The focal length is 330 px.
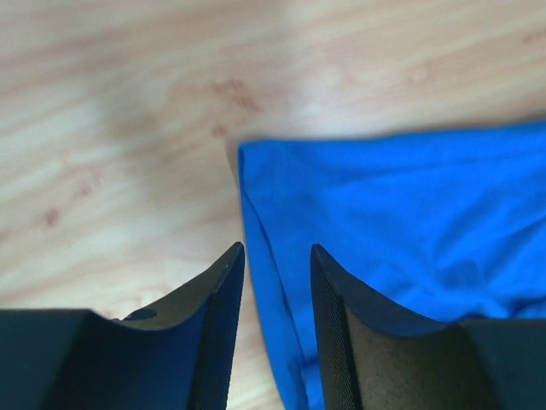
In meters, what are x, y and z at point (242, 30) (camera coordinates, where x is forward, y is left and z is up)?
(0.159, 0.017, 0.085)

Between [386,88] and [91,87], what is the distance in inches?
5.93

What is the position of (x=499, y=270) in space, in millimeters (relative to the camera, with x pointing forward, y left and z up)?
(240, -161, -46)

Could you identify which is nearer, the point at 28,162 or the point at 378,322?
the point at 378,322

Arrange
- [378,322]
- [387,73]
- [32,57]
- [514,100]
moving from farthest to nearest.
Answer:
1. [514,100]
2. [387,73]
3. [32,57]
4. [378,322]

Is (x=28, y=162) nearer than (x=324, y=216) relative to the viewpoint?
Yes

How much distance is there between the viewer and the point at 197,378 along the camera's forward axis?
66 mm

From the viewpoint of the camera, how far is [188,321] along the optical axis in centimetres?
6.8

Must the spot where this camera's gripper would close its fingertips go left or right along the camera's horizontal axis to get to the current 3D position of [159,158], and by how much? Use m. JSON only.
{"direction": "left", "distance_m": 0.060}

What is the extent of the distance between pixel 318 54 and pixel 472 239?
161mm

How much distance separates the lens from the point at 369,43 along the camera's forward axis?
17.4cm

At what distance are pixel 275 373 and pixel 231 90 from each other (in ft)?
0.623

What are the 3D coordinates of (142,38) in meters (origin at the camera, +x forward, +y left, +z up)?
(0.151, 0.062, 0.077)

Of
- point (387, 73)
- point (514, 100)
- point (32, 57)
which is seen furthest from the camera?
point (514, 100)

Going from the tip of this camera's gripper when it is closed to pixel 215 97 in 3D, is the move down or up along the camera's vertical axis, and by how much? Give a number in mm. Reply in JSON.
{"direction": "up", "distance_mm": 75}

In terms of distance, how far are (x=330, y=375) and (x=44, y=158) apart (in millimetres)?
159

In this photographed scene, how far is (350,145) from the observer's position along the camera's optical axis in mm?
188

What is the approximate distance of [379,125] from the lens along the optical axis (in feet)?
0.626

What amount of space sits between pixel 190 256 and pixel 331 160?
0.098m

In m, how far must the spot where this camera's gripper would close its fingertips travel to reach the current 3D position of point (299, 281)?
0.068

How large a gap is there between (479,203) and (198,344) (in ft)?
0.701

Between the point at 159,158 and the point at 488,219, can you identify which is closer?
the point at 159,158

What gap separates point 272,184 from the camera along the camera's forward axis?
0.610 ft

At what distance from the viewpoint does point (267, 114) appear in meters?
0.175

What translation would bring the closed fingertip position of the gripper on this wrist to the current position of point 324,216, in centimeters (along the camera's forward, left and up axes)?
(5.1, -2.9, 1.5)

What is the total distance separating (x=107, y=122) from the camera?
0.159 m

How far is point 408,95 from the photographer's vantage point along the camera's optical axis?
7.42 inches
